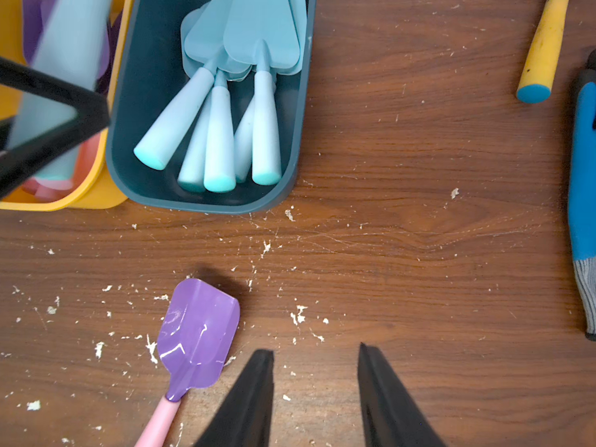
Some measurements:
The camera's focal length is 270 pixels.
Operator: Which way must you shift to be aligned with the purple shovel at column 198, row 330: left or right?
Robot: left
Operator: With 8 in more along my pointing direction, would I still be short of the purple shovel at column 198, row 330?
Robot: no
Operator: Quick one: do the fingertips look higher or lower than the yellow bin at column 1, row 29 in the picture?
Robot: lower
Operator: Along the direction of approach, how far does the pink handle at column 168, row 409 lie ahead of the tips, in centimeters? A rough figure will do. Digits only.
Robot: 8
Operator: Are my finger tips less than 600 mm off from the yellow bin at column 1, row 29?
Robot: yes
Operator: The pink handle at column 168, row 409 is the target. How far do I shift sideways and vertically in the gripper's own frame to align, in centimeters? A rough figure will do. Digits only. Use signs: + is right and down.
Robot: [-13, 17]
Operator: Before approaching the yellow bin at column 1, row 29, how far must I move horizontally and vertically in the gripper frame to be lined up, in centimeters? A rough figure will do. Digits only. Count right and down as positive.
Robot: [-32, -12]
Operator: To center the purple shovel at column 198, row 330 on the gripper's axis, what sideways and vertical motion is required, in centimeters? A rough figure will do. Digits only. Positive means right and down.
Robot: [-10, 11]
